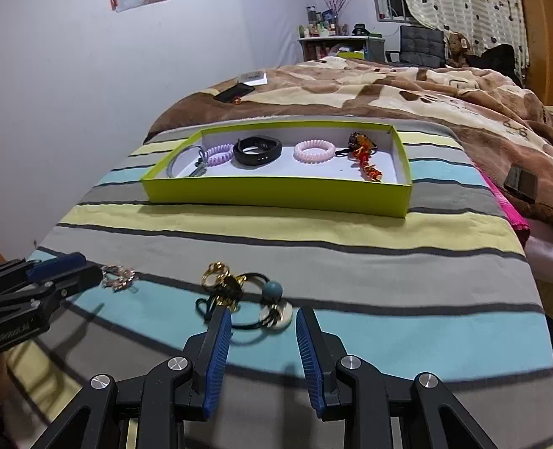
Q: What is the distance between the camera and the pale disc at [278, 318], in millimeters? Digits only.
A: 150
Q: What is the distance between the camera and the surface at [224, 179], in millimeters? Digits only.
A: 233
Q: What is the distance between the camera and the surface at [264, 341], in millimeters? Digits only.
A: 142
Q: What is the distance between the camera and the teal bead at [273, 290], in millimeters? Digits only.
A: 160
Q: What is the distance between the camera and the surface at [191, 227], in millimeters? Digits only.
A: 236
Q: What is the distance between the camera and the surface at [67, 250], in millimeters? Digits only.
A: 245
